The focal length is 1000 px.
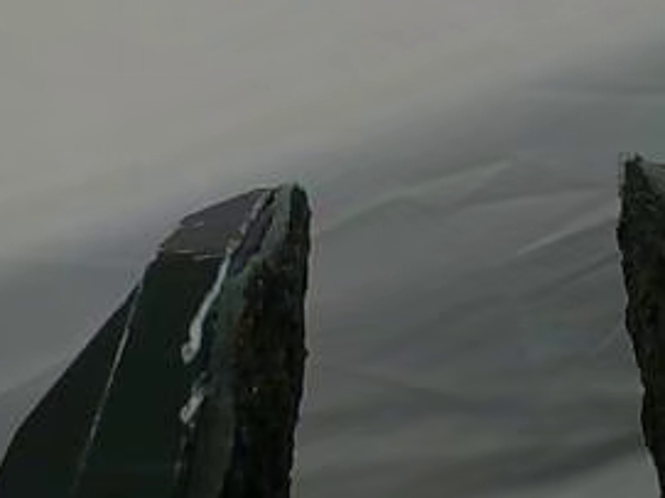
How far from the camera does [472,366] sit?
0.267 meters

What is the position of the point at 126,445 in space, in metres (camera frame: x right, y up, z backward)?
(-0.013, -0.013, -0.068)

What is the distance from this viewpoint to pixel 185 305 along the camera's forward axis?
78 mm

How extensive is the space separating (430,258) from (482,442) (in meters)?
0.080

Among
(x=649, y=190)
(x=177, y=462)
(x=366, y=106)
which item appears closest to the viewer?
(x=177, y=462)

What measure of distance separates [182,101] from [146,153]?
0.047ft

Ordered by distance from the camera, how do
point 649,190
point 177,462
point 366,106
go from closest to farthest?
1. point 177,462
2. point 649,190
3. point 366,106

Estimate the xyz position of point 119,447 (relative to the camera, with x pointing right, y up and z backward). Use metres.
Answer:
(-0.014, -0.013, -0.068)

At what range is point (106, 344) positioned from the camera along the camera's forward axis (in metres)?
0.076

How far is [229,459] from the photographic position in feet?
0.233

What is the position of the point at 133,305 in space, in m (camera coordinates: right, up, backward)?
(-0.015, -0.004, -0.079)

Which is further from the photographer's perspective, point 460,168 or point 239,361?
point 460,168

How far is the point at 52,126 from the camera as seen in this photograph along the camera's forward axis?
0.231m

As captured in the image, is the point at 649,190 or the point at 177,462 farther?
the point at 649,190

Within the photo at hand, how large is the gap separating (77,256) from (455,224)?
0.086 m

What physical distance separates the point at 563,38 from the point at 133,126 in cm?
9.8

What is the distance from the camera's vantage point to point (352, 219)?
0.747 ft

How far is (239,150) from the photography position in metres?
0.222

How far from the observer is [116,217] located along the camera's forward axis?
0.742ft

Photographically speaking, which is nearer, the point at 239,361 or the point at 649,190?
the point at 239,361

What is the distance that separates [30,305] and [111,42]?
0.210 ft

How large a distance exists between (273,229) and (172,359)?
2.2 centimetres

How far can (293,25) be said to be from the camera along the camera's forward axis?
228mm
